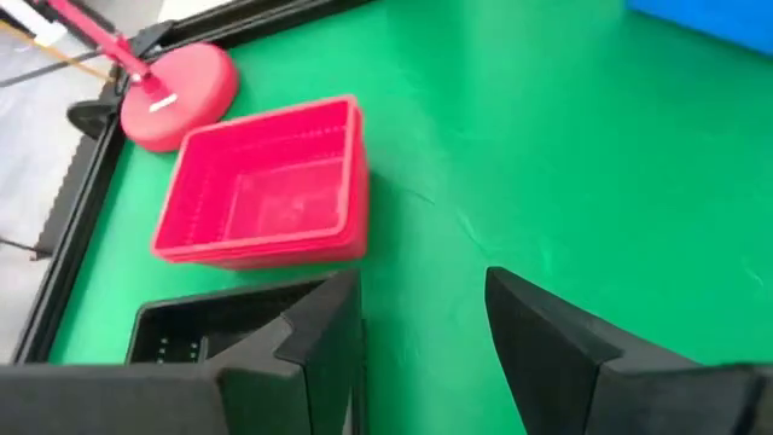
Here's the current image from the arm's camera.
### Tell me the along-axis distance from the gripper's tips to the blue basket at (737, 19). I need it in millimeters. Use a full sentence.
In the pointing direction, the distance still to close between the jaws and the blue basket at (737, 19) is 206mm.

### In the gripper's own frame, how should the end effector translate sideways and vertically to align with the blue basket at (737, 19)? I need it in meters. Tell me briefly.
Move the gripper 0.231m to the right and 0.096m up.

